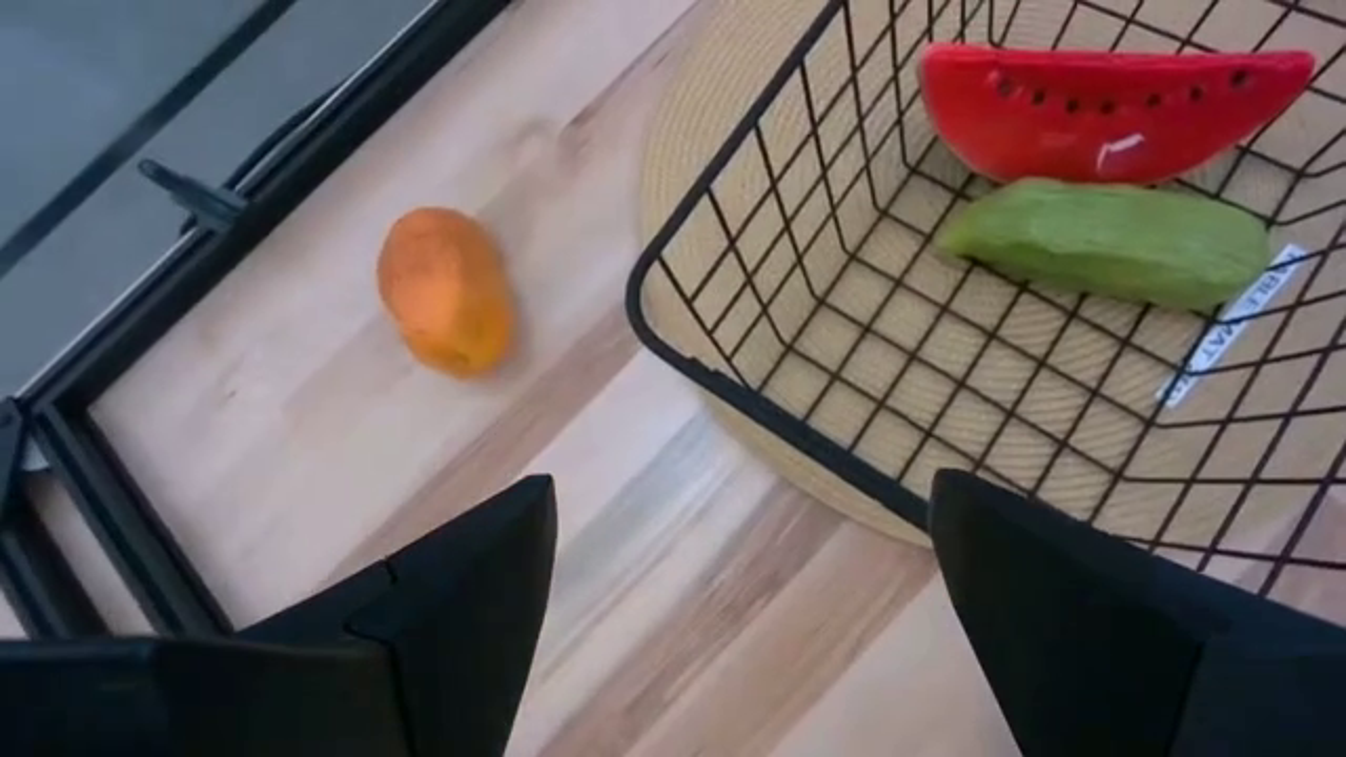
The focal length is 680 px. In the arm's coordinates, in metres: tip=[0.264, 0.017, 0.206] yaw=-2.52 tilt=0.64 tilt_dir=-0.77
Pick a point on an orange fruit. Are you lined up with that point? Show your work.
Orange fruit: pixel (446, 293)
Where the gripper would land if it went straight down: (763, 555)
Offset right in the picture ≈ -0.143 m
Offset up in the picture ≈ 0.118 m
Picture right, in the arm's axes = (cos(yaw), sin(yaw)) = (cos(-2.52), sin(-2.52)) = (-0.813, -0.582)
Picture up, in the arm's axes = (-sin(yaw), cos(yaw)) = (0.582, -0.813)
Move = offset right × picture right + offset up × picture up = -0.143 × (-0.813, -0.582) + 0.118 × (0.582, -0.813) = (0.185, -0.013) m
Target = tip + move = (0.264, 0.017) + (0.185, -0.013) = (0.449, 0.004) m
Length of the move = √(0.185² + (-0.013)²) = 0.185 m
Lined up (within 0.02 m)? 0.185 ≥ 0.02, so no
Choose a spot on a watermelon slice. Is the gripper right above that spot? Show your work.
Watermelon slice: pixel (1073, 116)
Where the gripper would land if it went straight down: (763, 555)
Offset right in the picture ≈ 0.141 m
Offset up in the picture ≈ 0.181 m
Picture right, in the arm's axes = (cos(yaw), sin(yaw)) = (cos(-2.52), sin(-2.52)) = (-0.813, -0.582)
Picture up, in the arm's axes = (-sin(yaw), cos(yaw)) = (0.582, -0.813)
Move = offset right × picture right + offset up × picture up = 0.141 × (-0.813, -0.582) + 0.181 × (0.582, -0.813) = (-0.009, -0.229) m
Target = tip + move = (0.264, 0.017) + (-0.009, -0.229) = (0.255, -0.212) m
Length of the move = √((-0.009)² + (-0.229)²) = 0.229 m
Lined up (within 0.02 m)? 0.229 ≥ 0.02, so no
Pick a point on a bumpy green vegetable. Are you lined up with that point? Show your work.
Bumpy green vegetable: pixel (1128, 242)
Where the gripper would land if it went straight down: (763, 555)
Offset right in the picture ≈ 0.157 m
Offset up in the picture ≈ 0.123 m
Picture right, in the arm's axes = (cos(yaw), sin(yaw)) = (cos(-2.52), sin(-2.52)) = (-0.813, -0.582)
Picture up, in the arm's axes = (-sin(yaw), cos(yaw)) = (0.582, -0.813)
Move = offset right × picture right + offset up × picture up = 0.157 × (-0.813, -0.582) + 0.123 × (0.582, -0.813) = (-0.056, -0.191) m
Target = tip + move = (0.264, 0.017) + (-0.056, -0.191) = (0.208, -0.174) m
Length of the move = √((-0.056)² + (-0.191)²) = 0.199 m
Lined up (within 0.02 m)? 0.199 ≥ 0.02, so no
